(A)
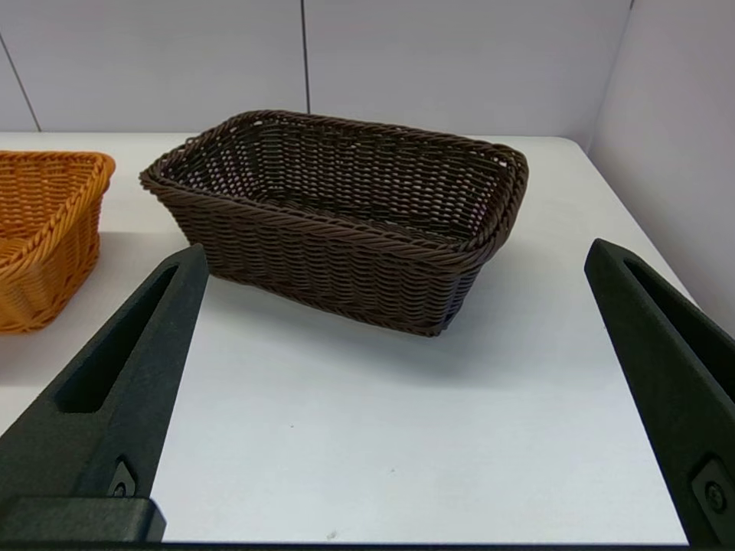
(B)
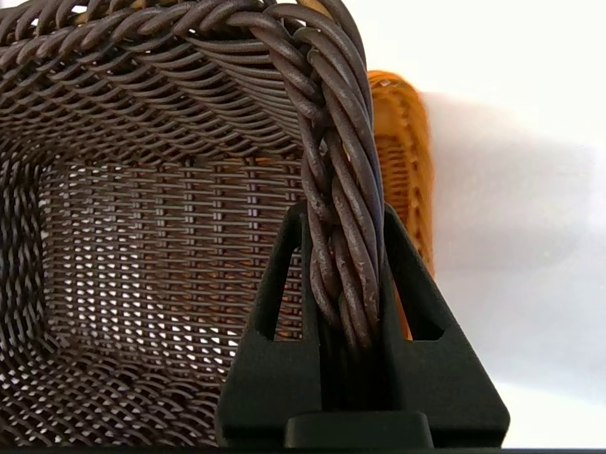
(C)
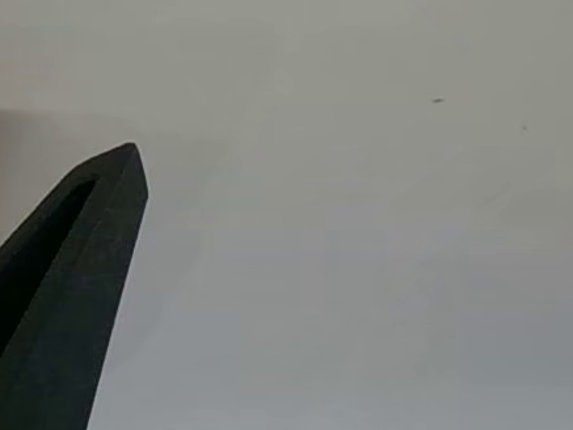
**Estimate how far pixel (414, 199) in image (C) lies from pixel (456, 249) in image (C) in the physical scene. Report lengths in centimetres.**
approx 4.3 cm

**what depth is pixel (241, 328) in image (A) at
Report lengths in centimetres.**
Pixel (241, 328) in image (A) sits about 38.8 cm away.

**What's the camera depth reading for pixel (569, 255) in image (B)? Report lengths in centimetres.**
Around 31.1 cm.

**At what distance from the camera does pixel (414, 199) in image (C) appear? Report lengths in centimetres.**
It's about 43.3 cm away.

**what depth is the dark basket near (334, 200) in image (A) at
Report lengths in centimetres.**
52.0 cm.

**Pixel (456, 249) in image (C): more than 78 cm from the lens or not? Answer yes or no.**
no

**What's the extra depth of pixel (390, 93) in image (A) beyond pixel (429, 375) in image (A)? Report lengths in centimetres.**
My estimate is 29.5 cm.

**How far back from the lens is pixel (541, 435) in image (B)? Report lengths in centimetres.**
About 35.0 cm.

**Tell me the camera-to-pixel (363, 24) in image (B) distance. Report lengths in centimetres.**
35.8 cm from the camera.

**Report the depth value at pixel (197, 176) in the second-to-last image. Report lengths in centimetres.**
Somewhere near 23.4 cm.

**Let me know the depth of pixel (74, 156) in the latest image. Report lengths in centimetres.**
Maybe 48.6 cm.

